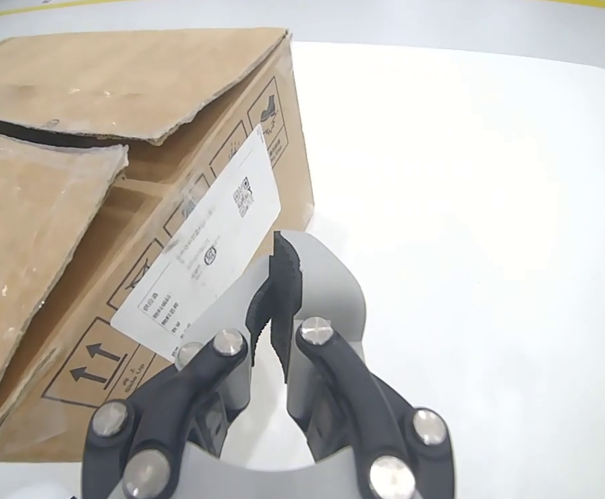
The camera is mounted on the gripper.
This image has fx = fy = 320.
distance camera to the surface at 154,7 = 84.8 inches
depth of the white label at 199,249 = 6.3 inches
the surface at 336,32-the surface at 363,202 closer to camera = The surface at 363,202
depth at the surface at 417,105 = 14.7 inches
the surface at 293,206 z distance from camera = 9.9 inches
depth to the surface at 510,205 = 11.6 inches
dist the surface at 417,105 to the white label at 199,249 = 12.8 inches
